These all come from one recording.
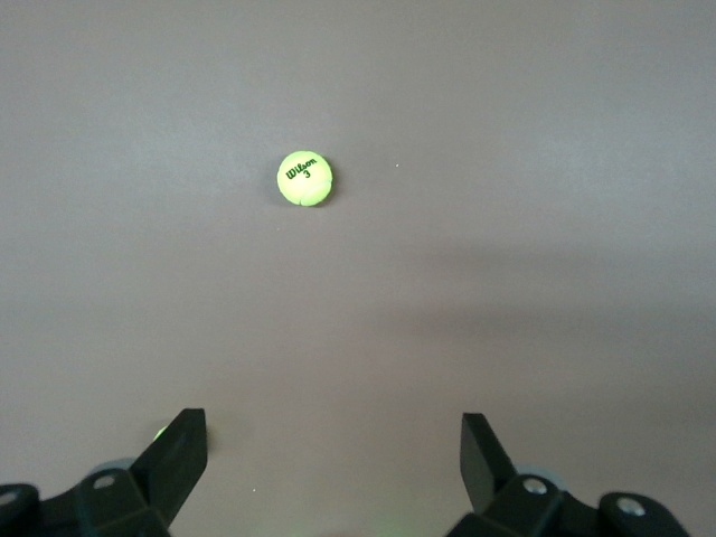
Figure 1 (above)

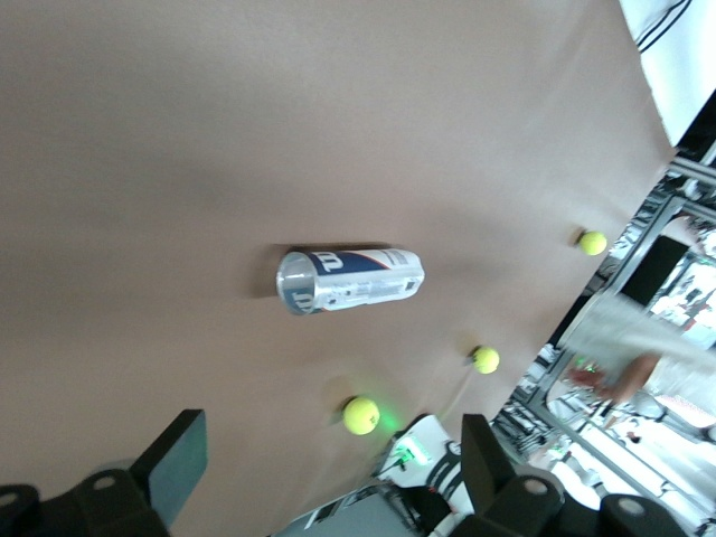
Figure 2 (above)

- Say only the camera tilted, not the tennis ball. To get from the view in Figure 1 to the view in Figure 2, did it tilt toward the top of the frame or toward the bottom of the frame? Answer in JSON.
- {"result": "toward the top of the frame"}
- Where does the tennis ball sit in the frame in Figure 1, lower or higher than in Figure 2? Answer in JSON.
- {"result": "higher"}
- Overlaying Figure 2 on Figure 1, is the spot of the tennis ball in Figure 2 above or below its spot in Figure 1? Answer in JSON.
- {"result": "below"}
